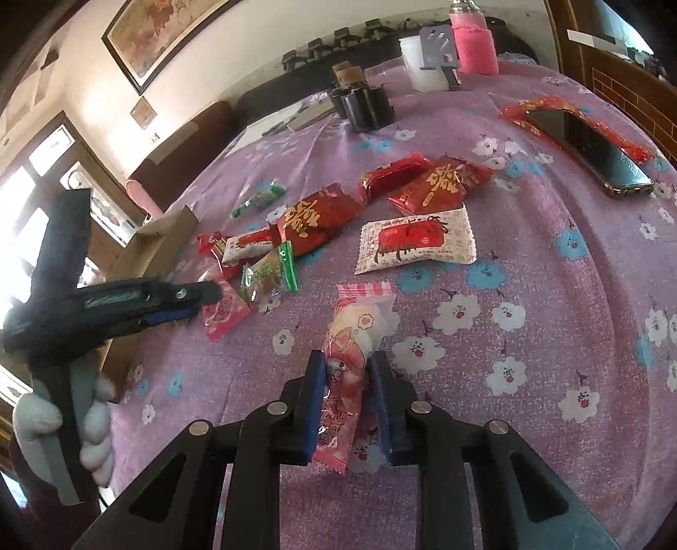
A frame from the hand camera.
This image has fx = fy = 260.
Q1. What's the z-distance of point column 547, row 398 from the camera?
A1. 83 millimeters

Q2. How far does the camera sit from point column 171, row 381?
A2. 183 millimeters

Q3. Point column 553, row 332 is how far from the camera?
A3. 97 millimeters

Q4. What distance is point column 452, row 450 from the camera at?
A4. 56 millimeters

